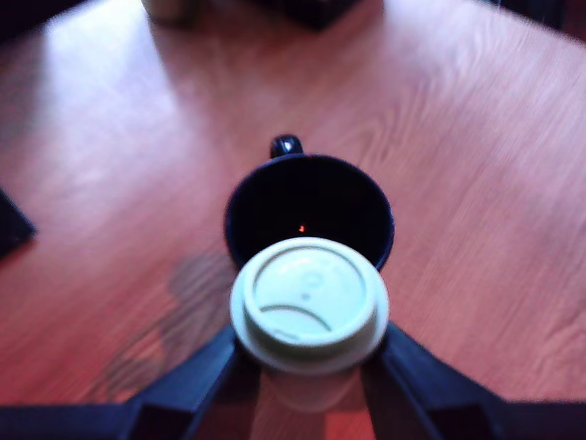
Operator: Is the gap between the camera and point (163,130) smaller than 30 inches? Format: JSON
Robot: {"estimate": true}
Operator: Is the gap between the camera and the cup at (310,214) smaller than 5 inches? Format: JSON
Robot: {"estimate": false}
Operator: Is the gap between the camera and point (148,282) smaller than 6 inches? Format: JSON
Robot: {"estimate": false}
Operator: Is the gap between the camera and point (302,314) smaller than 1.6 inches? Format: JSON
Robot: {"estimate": false}
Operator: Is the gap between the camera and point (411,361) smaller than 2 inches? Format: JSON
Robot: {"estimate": false}
